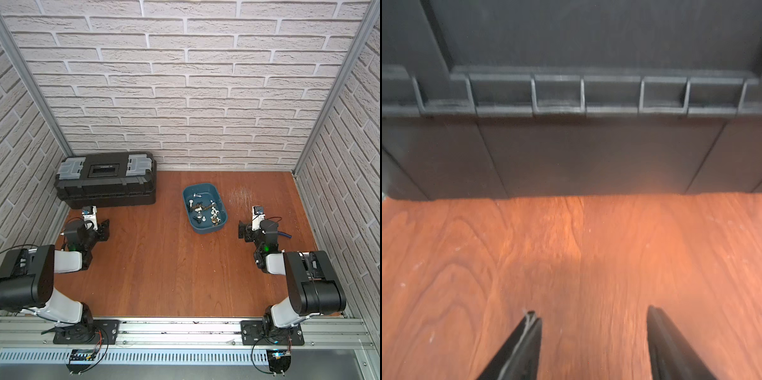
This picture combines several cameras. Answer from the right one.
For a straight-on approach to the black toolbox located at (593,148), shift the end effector 3 mm left and 45 mm up.
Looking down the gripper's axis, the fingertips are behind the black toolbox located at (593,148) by 86 mm.
